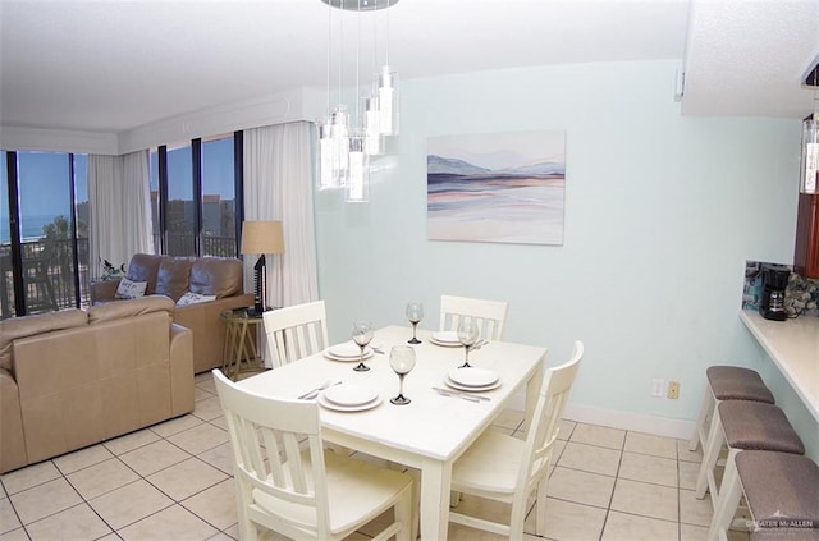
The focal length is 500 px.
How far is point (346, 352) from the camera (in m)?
2.465
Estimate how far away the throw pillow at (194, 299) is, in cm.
488.3
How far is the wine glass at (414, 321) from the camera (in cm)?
262.9
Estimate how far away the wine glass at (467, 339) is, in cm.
229.7
